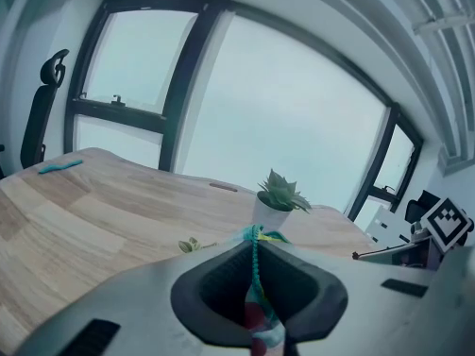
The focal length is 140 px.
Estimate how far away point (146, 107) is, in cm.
73.9
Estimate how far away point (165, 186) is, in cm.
44.1
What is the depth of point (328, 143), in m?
1.013
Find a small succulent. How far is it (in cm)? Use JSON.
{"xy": [279, 194], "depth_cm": 35.5}
